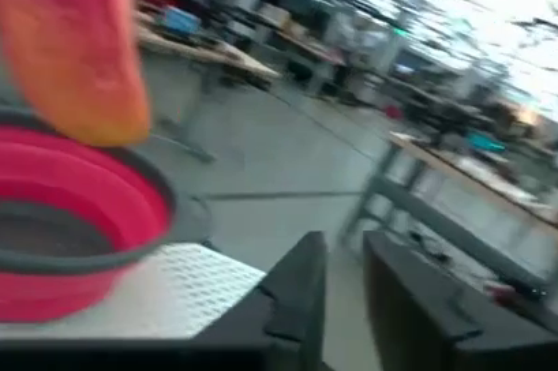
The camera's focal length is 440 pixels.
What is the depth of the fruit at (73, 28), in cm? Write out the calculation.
Real span: about 5.8 cm
Endpoints: (0, 45), (136, 14)
Apparent span = sqrt((136 - 0)^2 + (45 - 14)^2) = 139 px
Depth = focal length * real span / apparent span = 440 * 5.8 / 139 = 18.4 cm
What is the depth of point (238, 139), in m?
3.90
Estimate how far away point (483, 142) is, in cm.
294.4
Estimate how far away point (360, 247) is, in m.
3.06
